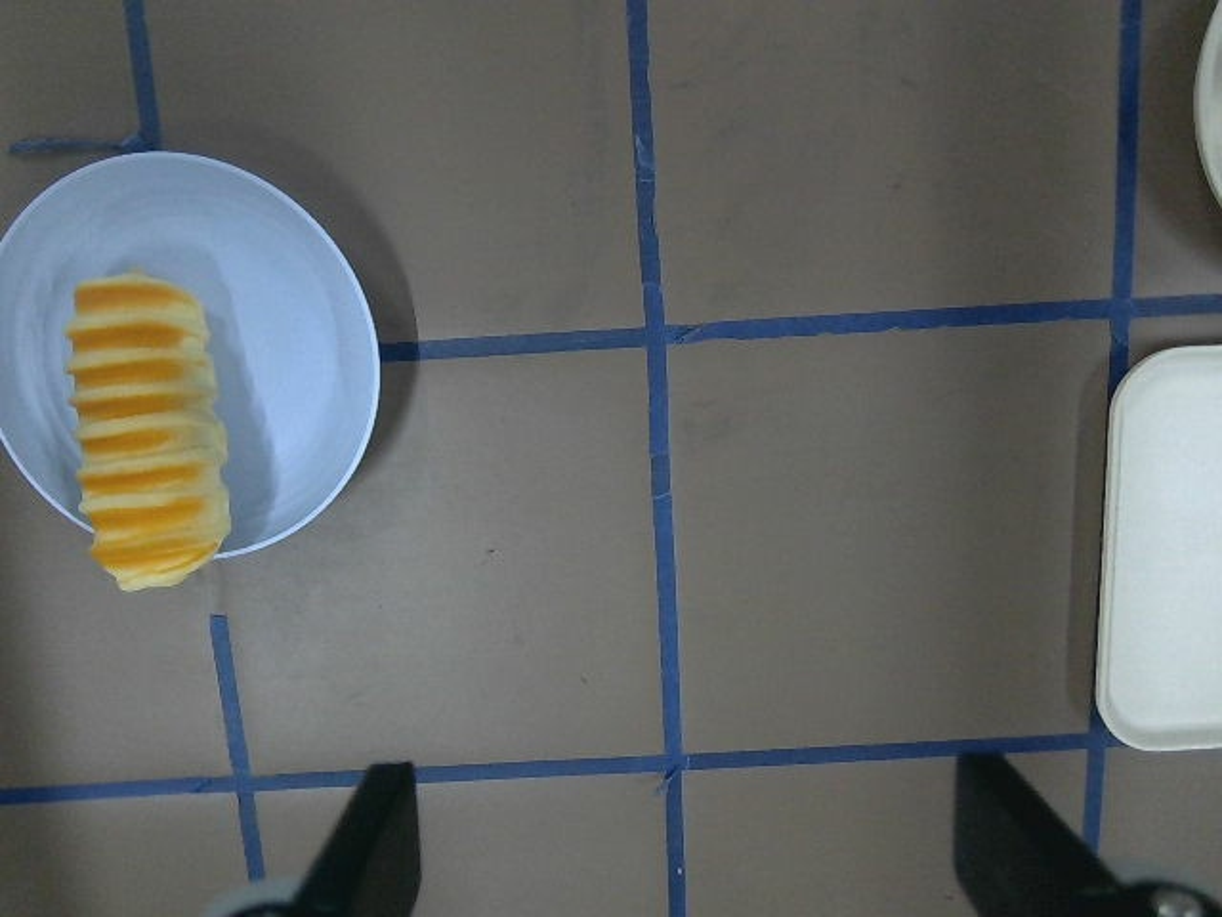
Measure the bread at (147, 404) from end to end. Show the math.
Real size ≈ 15.0 cm
Edge pixels: (137, 273), (163, 585)
Size in the image = √((163 − 137)² + (585 − 273)²) = 313 px
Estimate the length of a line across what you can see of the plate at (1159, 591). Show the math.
Real size ≈ 22.4 cm
Edge pixels: (1158, 354), (1158, 749)
Size in the image = 749 − 354 = 395 px
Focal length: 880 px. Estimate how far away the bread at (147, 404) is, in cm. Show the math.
Depth = focal length × real size ÷ size in the image = 880 × 15.0 ÷ 313 = 42.2 cm
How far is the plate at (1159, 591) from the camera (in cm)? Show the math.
Depth = focal length × real size ÷ size in the image = 880 × 22.4 ÷ 395 = 49.9 cm
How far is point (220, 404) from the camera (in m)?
0.465
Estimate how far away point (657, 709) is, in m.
0.496
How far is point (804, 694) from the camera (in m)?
0.494
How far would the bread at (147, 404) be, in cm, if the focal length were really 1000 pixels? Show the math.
Depth = focal length × real size ÷ size in the image = 1000 × 15.0 ÷ 313 = 47.9 cm
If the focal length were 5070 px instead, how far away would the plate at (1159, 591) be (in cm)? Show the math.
Depth = focal length × real size ÷ size in the image = 5070 × 22.4 ÷ 395 = 287.5 cm
